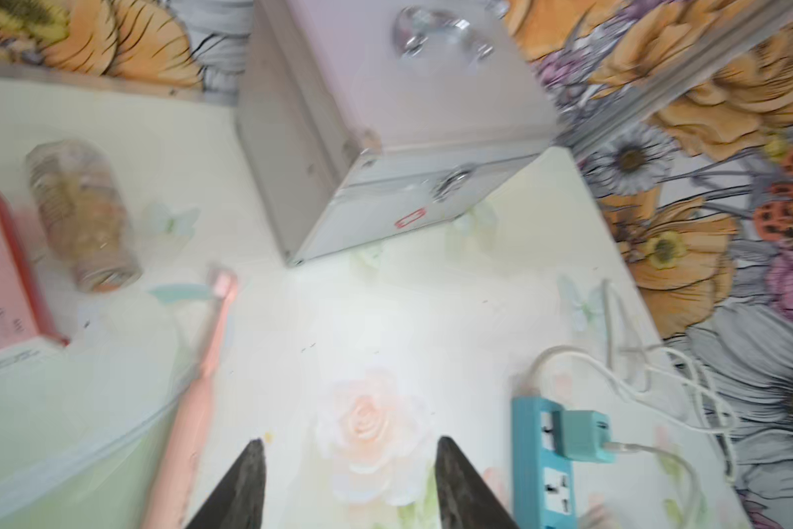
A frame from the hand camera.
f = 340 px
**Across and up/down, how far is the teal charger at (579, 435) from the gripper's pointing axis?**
220 millimetres right, 194 millimetres down

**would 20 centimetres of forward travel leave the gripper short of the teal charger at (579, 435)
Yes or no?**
no

